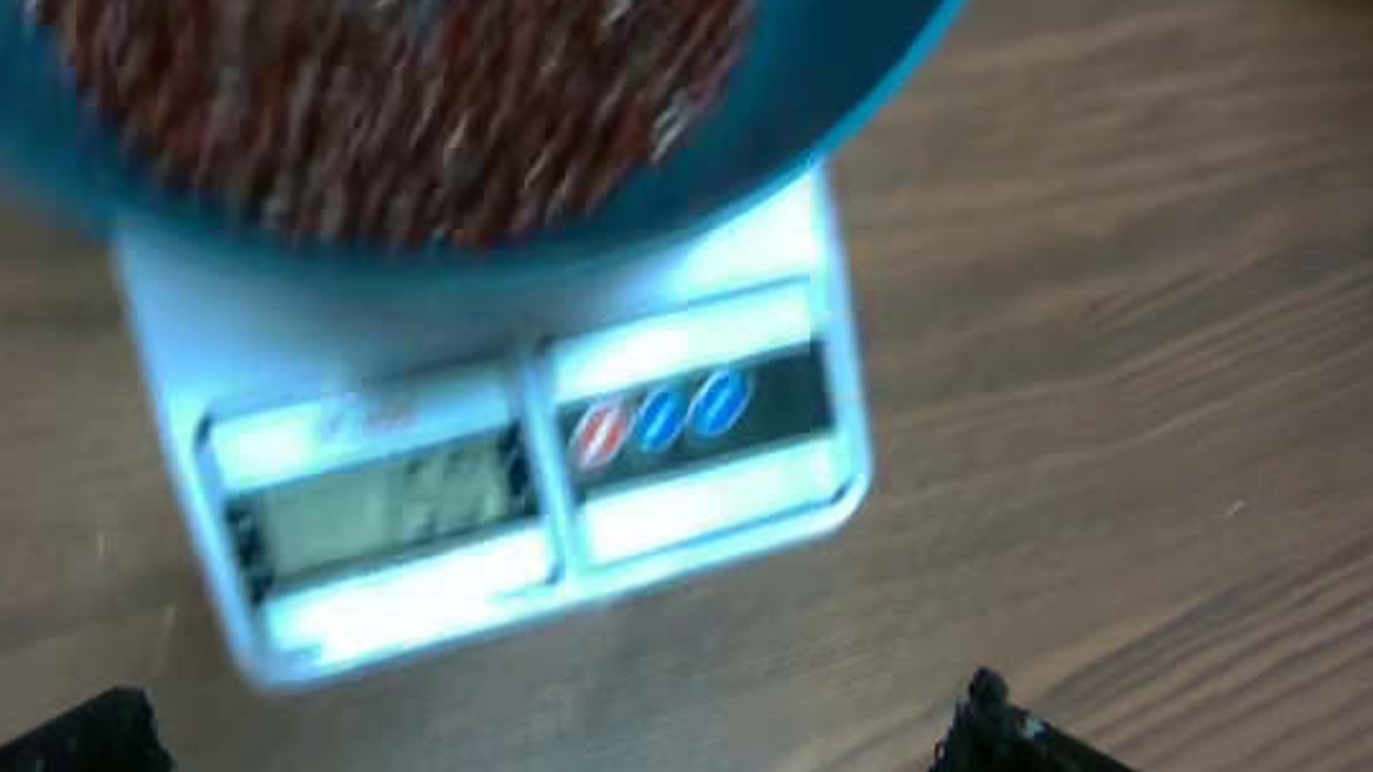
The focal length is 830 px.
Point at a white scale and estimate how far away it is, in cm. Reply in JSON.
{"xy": [467, 457], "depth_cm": 18.2}
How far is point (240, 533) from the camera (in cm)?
17.5
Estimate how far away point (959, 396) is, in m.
0.22
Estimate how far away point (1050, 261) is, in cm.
22.3
